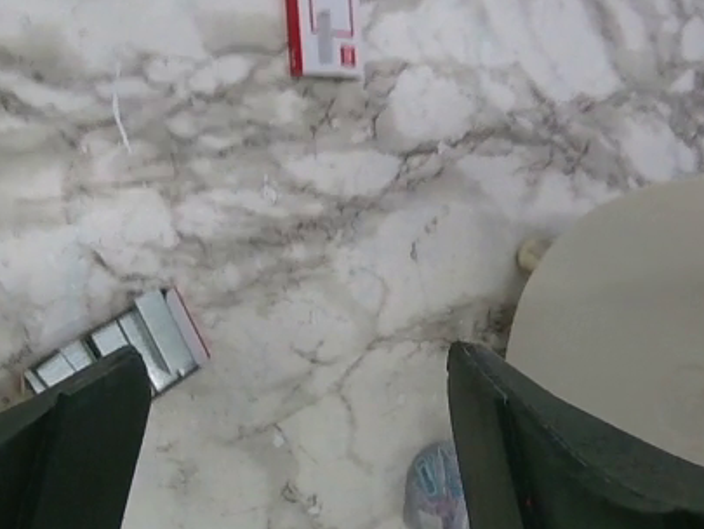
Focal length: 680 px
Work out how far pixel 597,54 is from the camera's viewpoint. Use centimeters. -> Approximately 50.3 cm.
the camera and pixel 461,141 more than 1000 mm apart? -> No.
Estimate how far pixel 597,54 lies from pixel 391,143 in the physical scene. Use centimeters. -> Approximately 21.4 cm.
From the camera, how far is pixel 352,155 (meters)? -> Approximately 0.367 m.
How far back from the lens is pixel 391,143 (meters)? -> Approximately 0.384 m.
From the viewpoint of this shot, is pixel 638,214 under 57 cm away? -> Yes.
